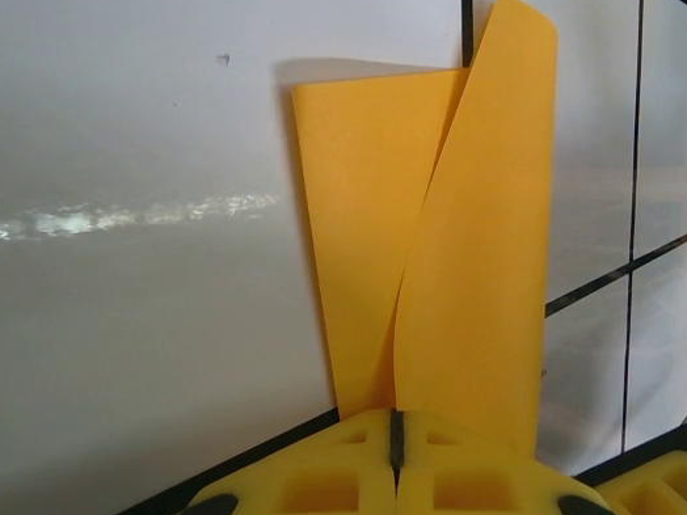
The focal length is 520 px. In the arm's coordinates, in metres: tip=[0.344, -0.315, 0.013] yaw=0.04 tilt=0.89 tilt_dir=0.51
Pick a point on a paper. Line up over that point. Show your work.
Paper: pixel (471, 260)
Going straight down, the gripper lands at: (378, 428)
Error right in the image ≈ 0.022 m
Error up in the image ≈ 0.030 m
Image right, in the arm's axes = (cos(yaw), sin(yaw)) = (cos(0.04), sin(0.04)) = (0.999, 0.040)
Image up, in the arm's axes = (-sin(yaw), cos(yaw)) = (-0.040, 0.999)
Move = error right × image right + error up × image up = 0.022 × (0.999, 0.040) + 0.030 × (-0.040, 0.999) = (0.021, 0.031) m
Target = tip + move = (0.344, -0.315) + (0.021, 0.031) = (0.365, -0.284) m
Length of the move = √(0.021² + 0.031²) = 0.037 m
Lined up already (within 0.02 m)? 0.037 ≥ 0.02, so no
